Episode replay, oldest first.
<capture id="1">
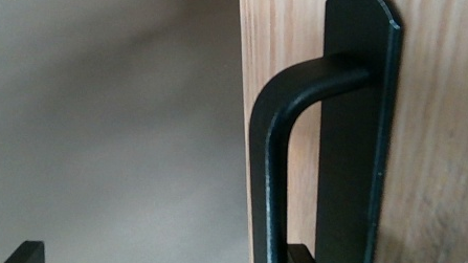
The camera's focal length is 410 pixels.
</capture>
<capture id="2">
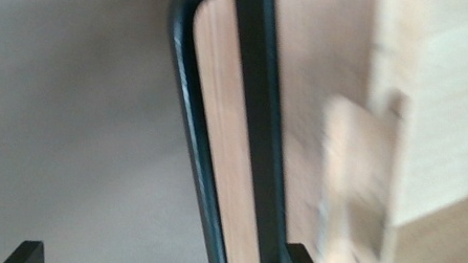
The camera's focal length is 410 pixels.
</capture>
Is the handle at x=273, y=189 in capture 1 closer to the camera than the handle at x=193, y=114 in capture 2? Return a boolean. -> True
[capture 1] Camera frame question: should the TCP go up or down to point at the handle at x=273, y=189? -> Up
